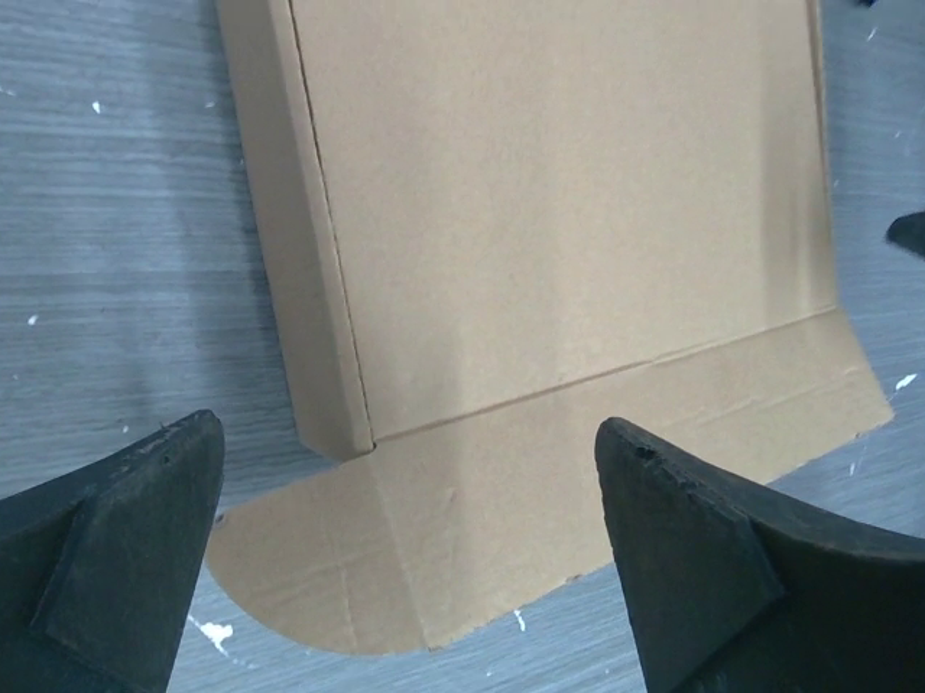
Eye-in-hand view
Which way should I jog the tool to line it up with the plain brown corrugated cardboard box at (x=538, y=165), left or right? Right, I think.
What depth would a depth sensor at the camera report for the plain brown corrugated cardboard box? I'd say 0.215 metres.
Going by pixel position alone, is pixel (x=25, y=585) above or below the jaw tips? In the photo, pixel (x=25, y=585) is below the jaw tips.
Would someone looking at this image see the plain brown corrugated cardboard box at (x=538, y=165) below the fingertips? No.
